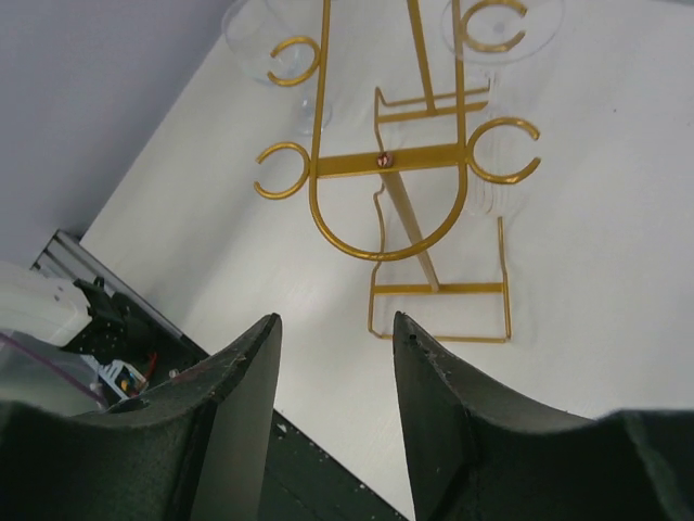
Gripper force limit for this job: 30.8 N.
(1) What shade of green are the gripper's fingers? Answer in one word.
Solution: Black
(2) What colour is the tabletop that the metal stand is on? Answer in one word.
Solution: White
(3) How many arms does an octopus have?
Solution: Eight arms
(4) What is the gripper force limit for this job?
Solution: The gripper force limit is 30.8 N.
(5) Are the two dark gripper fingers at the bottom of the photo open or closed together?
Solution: Open, with a gap between
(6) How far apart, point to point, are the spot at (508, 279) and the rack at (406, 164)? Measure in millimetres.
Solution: 336 millimetres
